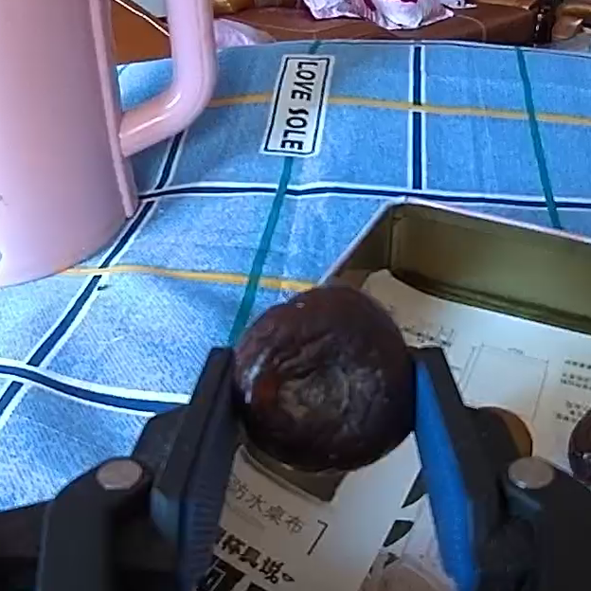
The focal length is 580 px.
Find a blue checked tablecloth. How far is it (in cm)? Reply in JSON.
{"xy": [532, 139], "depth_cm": 35.2}
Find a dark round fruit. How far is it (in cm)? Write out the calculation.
Location: (321, 378)
Edges: (291, 297), (358, 469)
Apparent span = sqrt((358 - 291)^2 + (469 - 297)^2) = 185 px
Physical span ≈ 3.6 cm
Depth = focal length * physical span / apparent span = 580 * 3.6 / 185 = 11.3 cm
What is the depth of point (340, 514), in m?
0.161
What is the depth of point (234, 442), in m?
0.102
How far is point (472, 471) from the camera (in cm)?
7.9
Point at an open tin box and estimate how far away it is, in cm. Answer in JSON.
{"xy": [532, 248], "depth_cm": 22.7}
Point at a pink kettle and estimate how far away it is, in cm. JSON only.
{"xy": [11, 63], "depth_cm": 22.8}
